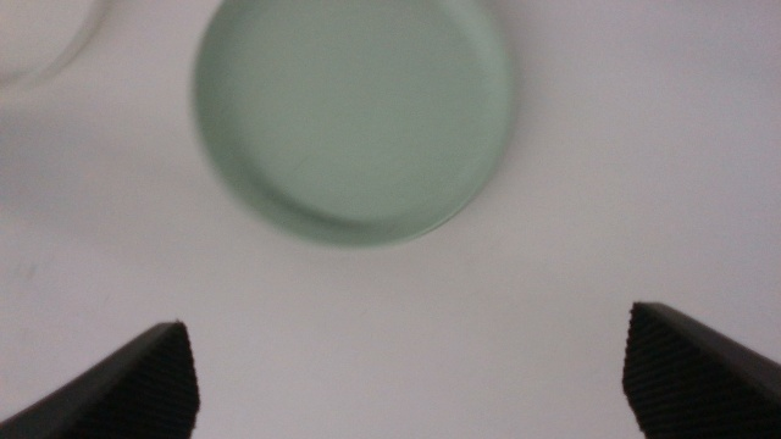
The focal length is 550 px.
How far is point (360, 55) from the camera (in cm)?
32.8
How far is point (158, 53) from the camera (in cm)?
34.7
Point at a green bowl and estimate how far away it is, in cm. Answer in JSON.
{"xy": [352, 116], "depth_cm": 32.4}
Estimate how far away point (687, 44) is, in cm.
30.7
